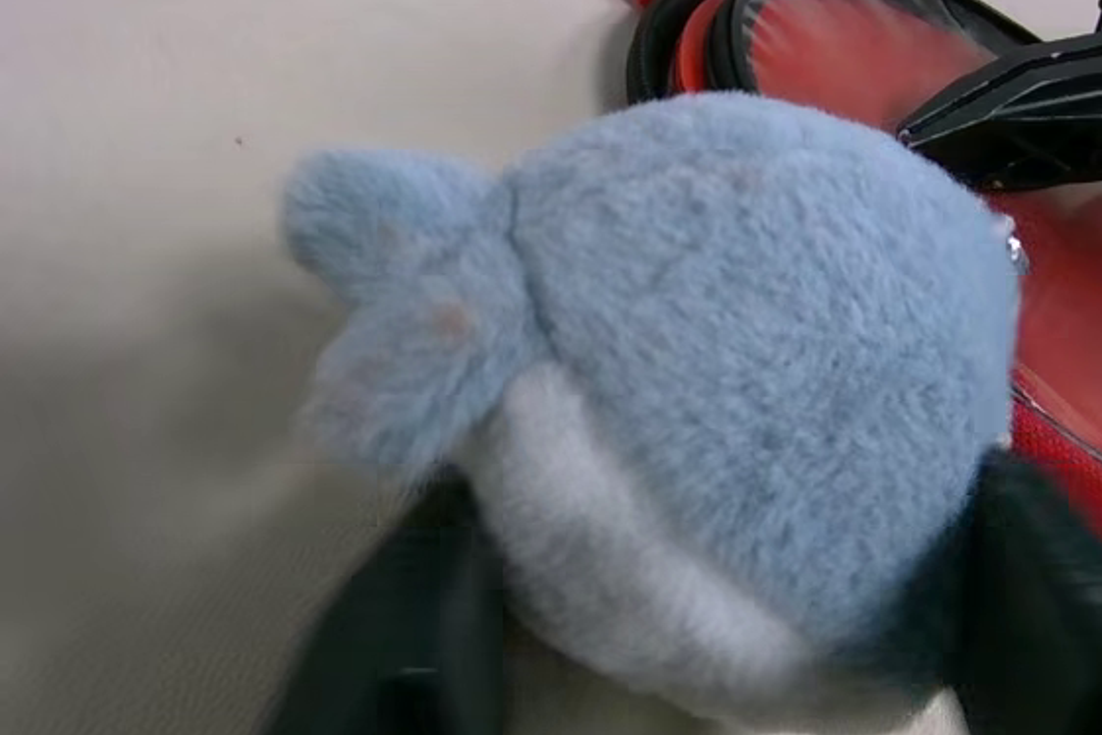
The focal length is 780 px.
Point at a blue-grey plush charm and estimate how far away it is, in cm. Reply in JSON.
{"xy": [749, 390], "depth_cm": 7.2}
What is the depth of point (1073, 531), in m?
0.072
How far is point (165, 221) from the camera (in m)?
0.116
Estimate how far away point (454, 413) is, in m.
0.069
